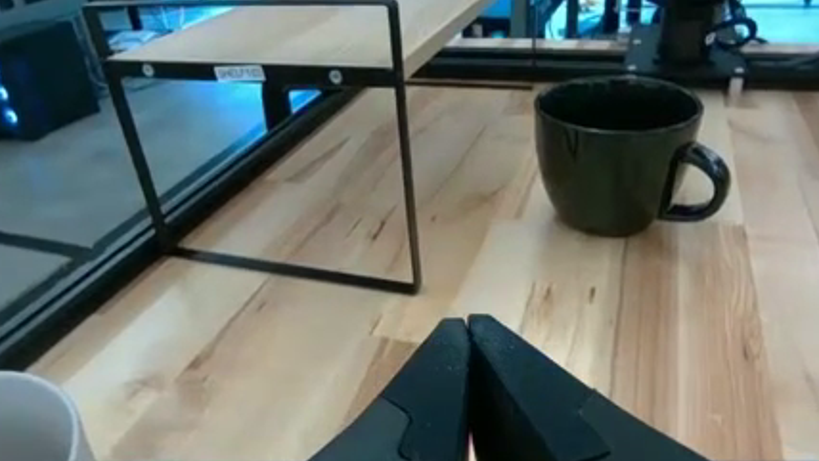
In the image, the sideways direction away from the handle located at (x=695, y=155) for the gripper is left.
On the horizontal axis of the image, the black mug located at (x=611, y=163) is positioned relative to the gripper on the right.
